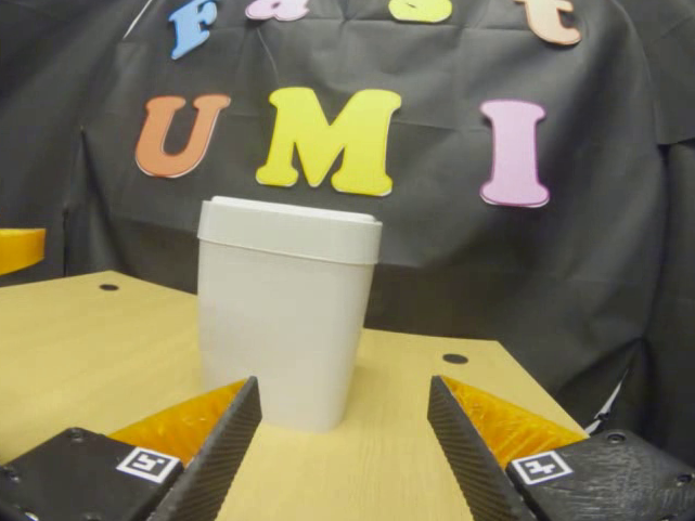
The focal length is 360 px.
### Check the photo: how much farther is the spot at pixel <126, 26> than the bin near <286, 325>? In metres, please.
0.458m more distance.

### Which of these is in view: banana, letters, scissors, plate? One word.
Letters

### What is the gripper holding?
Nothing, it's empty

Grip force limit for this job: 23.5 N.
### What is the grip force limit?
The grip force limit is 23.5 N.

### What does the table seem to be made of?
Light wood or wood laminate

